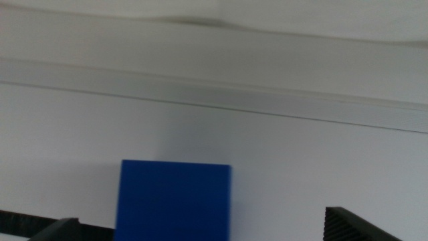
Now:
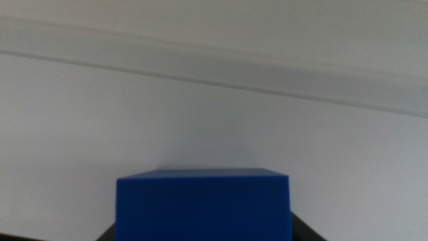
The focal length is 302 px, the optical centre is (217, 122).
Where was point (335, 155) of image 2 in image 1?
[285, 149]
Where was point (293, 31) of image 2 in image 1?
[252, 49]
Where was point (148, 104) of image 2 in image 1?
[136, 110]
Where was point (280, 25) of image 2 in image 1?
[241, 45]
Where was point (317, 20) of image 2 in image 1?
[271, 40]
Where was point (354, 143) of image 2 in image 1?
[301, 139]
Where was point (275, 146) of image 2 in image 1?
[237, 143]
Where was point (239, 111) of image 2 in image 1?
[208, 114]
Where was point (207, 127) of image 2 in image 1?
[182, 128]
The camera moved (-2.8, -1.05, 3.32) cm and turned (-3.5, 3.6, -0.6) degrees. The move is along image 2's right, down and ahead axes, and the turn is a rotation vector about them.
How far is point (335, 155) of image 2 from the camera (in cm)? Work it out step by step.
Same point in image 1: (285, 149)
Lens distortion: small
Corrected for the turn = (285, 149) rotated by (3.5, -3.6, 0.6) degrees = (265, 131)
Disparity in x = 265 − 335 = -70 px
Pixels from centre = 265 − 217 = 48 px
Depth = (focal length × move right − pixels from centre × move ahead) ÷ disparity = (302 × (-2.8) − 48 × 3.32) ÷ (-70) = (-845.6 − 159.36) ÷ (-70) = -1004.96 ÷ (-70) = 14.4 cm
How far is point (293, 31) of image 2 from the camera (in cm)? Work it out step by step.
Same point in image 1: (252, 49)
Lens distortion: small
Corrected for the turn = (252, 49) rotated by (3.5, -3.6, 0.6) degrees = (234, 30)
Disparity in x = 234 − 293 = -59 px
Pixels from centre = 234 − 217 = 17 px
Depth = (focal length × move right − pixels from centre × move ahead) ÷ disparity = (302 × (-2.8) − 17 × 3.32) ÷ (-59) = (-845.6 − 56.44) ÷ (-59) = -902.04 ÷ (-59) = 15.3 cm
